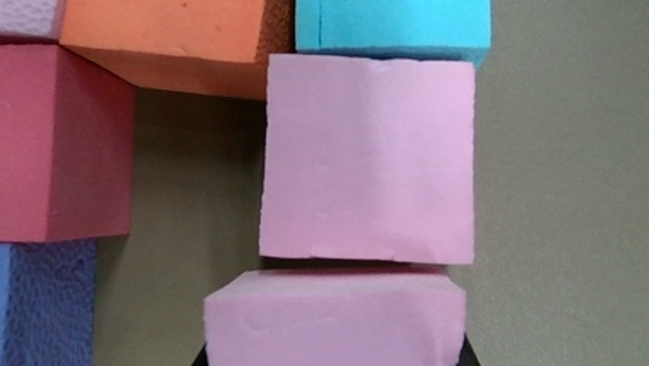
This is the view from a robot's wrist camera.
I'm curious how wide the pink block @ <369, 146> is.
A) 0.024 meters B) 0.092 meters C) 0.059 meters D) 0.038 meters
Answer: C) 0.059 meters
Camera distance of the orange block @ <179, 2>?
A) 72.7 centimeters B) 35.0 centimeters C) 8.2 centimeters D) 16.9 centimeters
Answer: D) 16.9 centimeters
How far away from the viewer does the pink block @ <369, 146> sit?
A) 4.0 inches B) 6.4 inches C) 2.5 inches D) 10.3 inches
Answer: B) 6.4 inches
